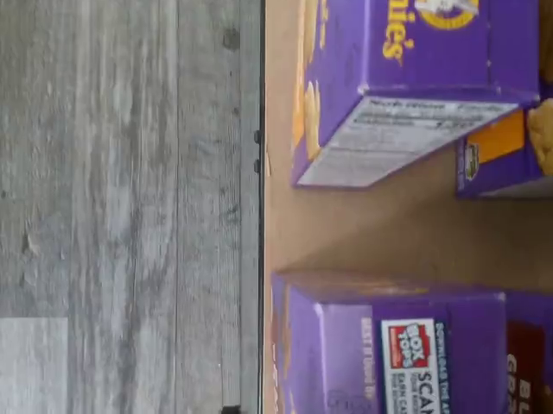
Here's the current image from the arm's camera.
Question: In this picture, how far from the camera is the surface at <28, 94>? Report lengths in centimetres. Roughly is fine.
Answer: 39 centimetres

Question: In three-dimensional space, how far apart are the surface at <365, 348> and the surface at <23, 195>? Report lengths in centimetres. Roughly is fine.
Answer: 33 centimetres

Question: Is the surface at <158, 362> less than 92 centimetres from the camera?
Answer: Yes

